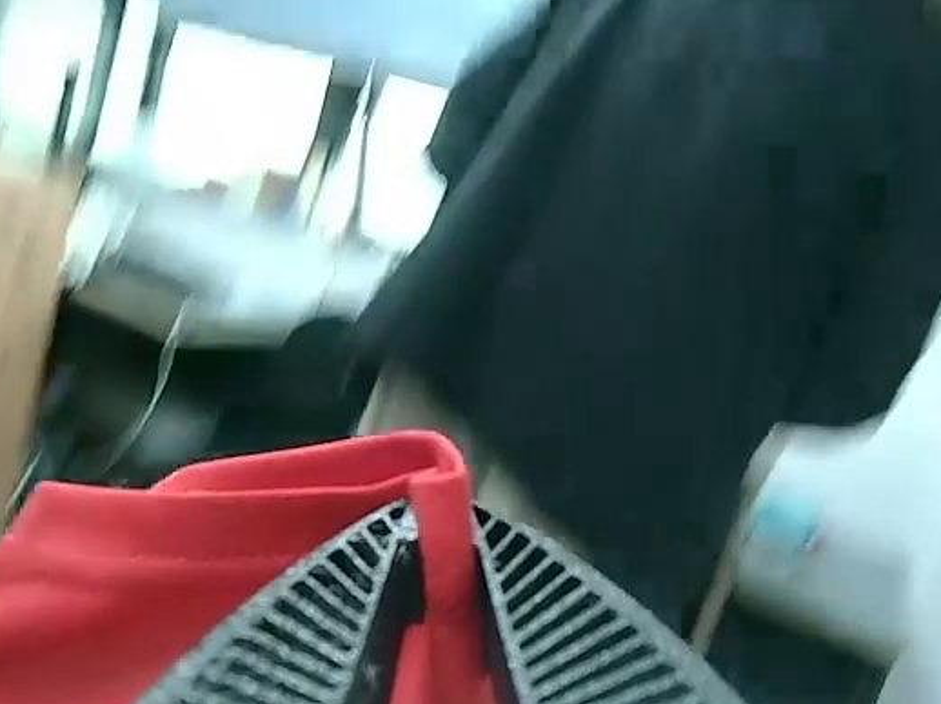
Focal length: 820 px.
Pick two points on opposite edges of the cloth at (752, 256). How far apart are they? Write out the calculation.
Real size ≈ 44.4 cm
Opposite edges: (505, 37), (899, 386)
Size in the image = √((899 - 505)² + (386 - 37)²) = 526 px
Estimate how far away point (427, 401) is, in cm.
70.2
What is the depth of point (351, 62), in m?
2.05
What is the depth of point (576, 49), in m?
0.63
